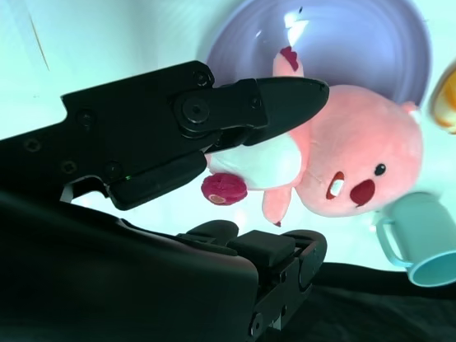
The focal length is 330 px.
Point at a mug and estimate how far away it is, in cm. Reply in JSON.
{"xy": [432, 239], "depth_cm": 35.3}
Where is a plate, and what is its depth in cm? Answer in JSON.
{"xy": [362, 42], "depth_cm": 26.4}
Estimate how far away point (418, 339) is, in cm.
74.2
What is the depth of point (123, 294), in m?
0.060
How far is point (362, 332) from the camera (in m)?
0.737
